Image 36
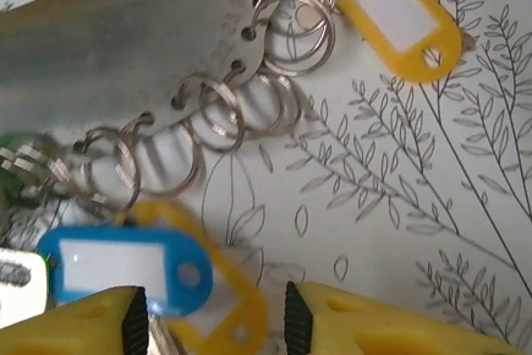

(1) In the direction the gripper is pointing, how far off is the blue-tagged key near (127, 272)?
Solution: 2.3 centimetres
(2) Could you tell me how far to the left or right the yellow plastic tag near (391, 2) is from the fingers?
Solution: right by 5.1 centimetres
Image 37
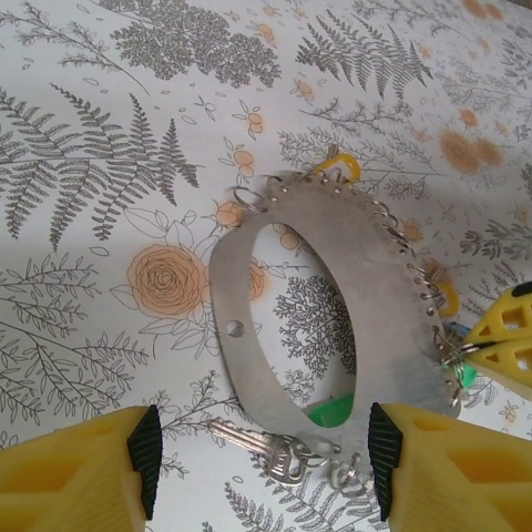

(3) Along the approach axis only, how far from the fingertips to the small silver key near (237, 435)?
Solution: 8.0 centimetres
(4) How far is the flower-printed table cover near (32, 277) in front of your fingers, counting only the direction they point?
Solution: 10.5 centimetres
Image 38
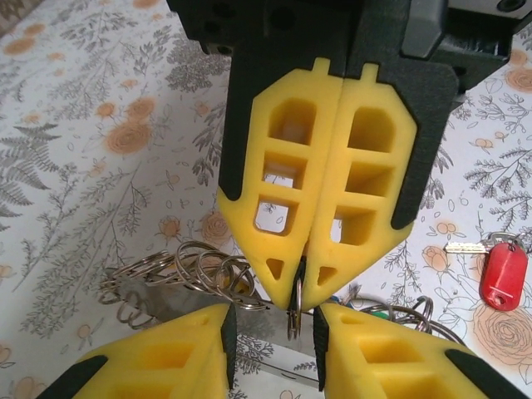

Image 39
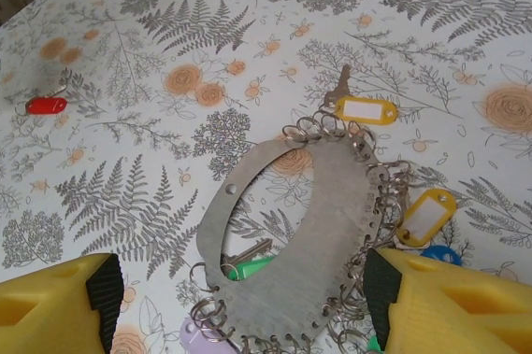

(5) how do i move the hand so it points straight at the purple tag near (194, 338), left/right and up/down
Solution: left by 3.0 centimetres and down by 15.8 centimetres
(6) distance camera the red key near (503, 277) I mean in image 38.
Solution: 21.0 centimetres
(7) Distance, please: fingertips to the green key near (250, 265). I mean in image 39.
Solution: 17.6 centimetres
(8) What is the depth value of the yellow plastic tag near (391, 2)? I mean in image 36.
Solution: 13.6 centimetres
